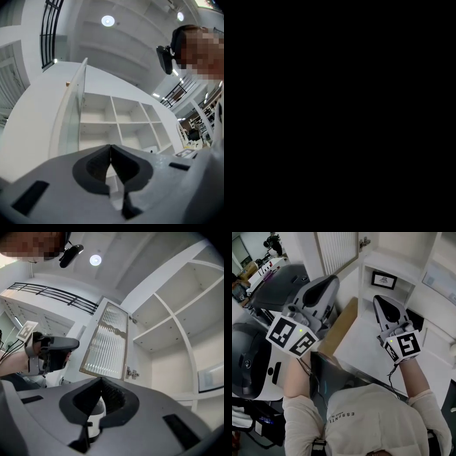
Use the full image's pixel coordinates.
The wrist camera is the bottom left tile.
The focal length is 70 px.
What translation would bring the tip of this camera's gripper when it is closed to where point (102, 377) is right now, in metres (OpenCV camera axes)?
(0.006, 0.002, -0.004)

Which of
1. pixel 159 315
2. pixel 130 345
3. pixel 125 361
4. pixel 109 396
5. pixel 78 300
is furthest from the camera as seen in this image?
pixel 78 300

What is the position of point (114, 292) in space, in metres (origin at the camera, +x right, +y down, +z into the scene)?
(0.183, -2.925, 3.196)

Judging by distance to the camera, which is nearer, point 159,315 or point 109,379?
point 109,379

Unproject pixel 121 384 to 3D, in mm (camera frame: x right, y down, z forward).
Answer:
(13, 54, 79)

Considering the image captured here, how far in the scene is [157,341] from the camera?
0.40 metres

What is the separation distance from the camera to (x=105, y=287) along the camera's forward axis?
2944 mm

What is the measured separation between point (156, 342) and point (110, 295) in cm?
389.6

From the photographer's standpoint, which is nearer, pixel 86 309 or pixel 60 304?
pixel 60 304

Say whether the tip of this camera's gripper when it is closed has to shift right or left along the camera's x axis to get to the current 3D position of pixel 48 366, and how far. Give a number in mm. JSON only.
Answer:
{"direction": "left", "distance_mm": 155}

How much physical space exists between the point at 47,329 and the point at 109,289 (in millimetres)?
3746

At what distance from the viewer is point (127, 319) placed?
20.90 inches

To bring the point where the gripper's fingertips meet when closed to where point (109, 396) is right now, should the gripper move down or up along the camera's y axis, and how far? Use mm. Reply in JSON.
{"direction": "down", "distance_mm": 22}

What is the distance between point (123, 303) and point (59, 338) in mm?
2231

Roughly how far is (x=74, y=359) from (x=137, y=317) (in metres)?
0.65

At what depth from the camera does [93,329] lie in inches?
12.87

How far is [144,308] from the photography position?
0.53 m

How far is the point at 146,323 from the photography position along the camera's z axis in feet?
2.18

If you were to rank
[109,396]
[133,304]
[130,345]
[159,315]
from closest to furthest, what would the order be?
[109,396] < [130,345] < [159,315] < [133,304]

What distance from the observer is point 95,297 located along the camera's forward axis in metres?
2.96

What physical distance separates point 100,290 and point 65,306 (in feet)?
8.22

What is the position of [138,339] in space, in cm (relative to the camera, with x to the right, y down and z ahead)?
(16.9, -3.2, 42.1)

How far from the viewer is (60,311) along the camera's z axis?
4.281 ft

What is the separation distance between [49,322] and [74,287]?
216.2 centimetres

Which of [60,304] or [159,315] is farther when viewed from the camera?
[60,304]

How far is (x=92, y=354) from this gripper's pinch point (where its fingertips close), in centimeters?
18.0

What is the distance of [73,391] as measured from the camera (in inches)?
2.11
